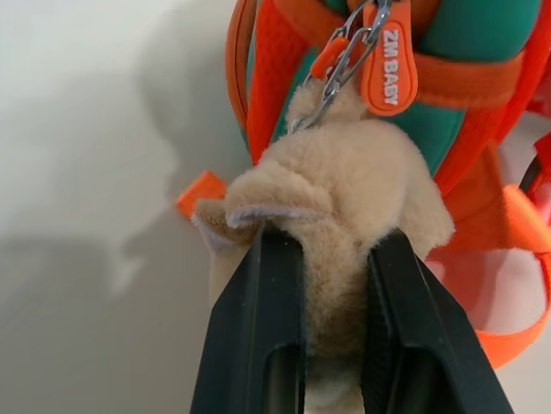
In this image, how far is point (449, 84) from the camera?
0.099 meters

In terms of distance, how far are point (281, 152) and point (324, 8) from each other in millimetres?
46

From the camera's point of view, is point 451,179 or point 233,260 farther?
point 451,179

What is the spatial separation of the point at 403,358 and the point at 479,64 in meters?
0.076

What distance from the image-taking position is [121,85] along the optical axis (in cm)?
21.9

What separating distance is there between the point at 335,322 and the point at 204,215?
0.114ft

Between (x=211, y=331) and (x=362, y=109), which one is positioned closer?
(x=211, y=331)

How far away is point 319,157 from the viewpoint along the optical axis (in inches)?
3.08

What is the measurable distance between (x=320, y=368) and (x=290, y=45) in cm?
8.6

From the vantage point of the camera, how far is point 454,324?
0.207 ft

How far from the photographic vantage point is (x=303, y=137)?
83 mm

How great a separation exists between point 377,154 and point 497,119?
0.171 ft

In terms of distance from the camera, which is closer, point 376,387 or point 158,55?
point 376,387

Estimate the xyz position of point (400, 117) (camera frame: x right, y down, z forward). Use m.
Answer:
(0.034, -0.024, 0.109)

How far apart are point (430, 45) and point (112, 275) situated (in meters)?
0.143

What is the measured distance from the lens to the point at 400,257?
0.227 feet

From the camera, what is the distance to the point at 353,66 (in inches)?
3.51

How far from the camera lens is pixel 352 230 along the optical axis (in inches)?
2.87

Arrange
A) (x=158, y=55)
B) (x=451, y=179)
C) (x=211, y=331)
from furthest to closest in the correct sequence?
(x=158, y=55) → (x=451, y=179) → (x=211, y=331)

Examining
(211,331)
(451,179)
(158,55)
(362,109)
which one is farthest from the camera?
(158,55)

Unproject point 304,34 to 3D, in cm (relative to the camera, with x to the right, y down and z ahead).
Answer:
(0.8, -4.7, 10.9)

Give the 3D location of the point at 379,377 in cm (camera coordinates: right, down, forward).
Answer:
(1.7, 2.7, 6.5)

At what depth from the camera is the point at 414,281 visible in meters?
0.065
